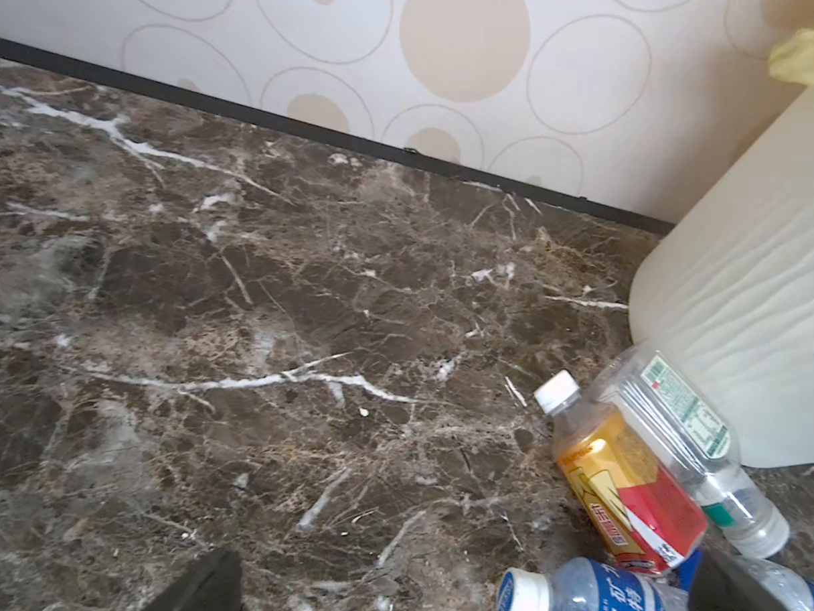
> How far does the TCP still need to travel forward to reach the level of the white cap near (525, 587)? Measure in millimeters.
104 millimeters
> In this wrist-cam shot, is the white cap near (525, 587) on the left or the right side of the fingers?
right
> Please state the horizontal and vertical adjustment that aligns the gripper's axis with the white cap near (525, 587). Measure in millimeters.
37 millimeters to the right, 155 millimeters down
